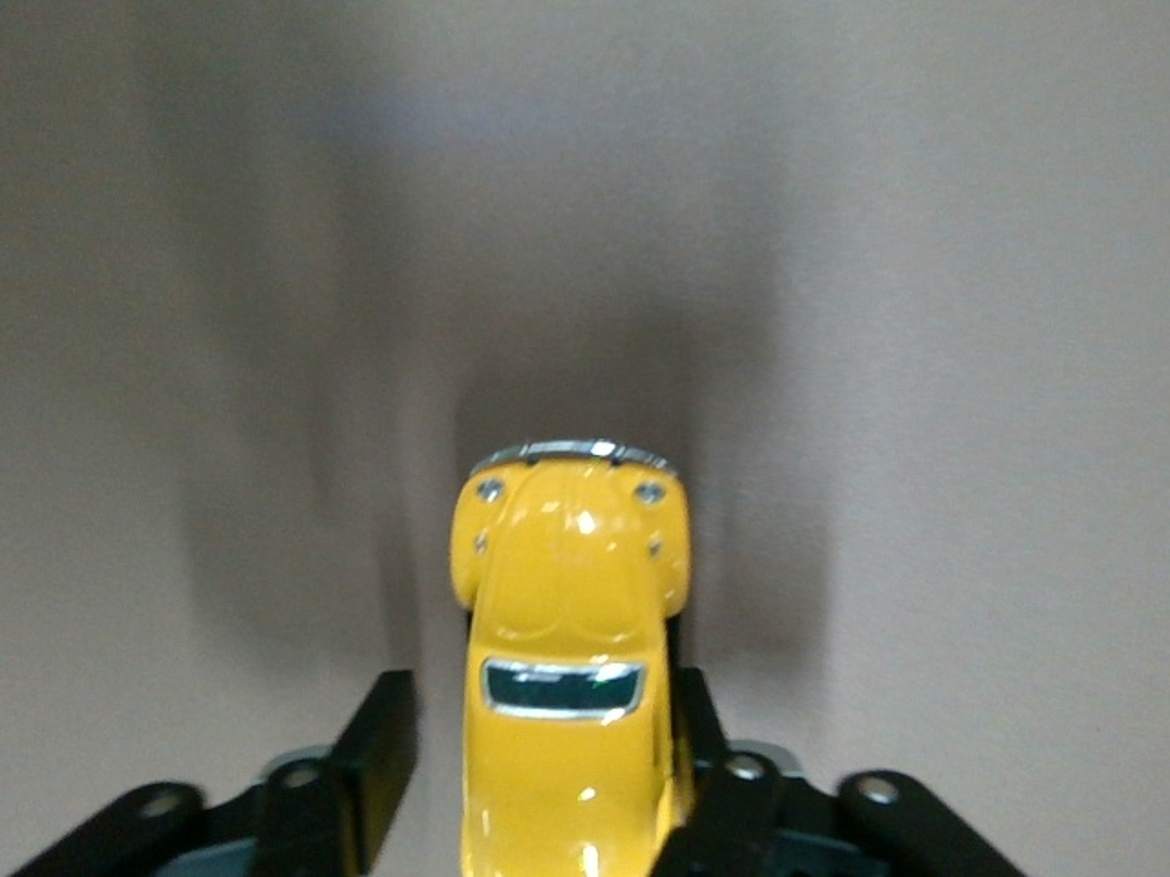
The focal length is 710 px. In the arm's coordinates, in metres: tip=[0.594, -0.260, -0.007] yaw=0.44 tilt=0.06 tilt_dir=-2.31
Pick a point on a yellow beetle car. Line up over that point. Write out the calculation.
Yellow beetle car: at (571, 530)
Going straight down, the gripper lands at: (542, 698)
Gap right in the image: about 0.010 m
Gap up in the image: about 0.048 m
Image right, in the arm's axes = (cos(yaw), sin(yaw)) = (cos(0.44), sin(0.44)) = (0.905, 0.426)
Image up, in the arm's axes = (-sin(yaw), cos(yaw)) = (-0.426, 0.905)
Move = gap right * image right + gap up * image up = 0.010 * (0.905, 0.426) + 0.048 * (-0.426, 0.905) = (-0.011, 0.048) m
New position = tip + move = (0.594, -0.260) + (-0.011, 0.048) = (0.583, -0.212) m
Distance to move = sqrt((-0.011)^2 + 0.048^2) = 0.049 m
Lined up before the move (within 0.02 m)? 0.049 >= 0.02, so no
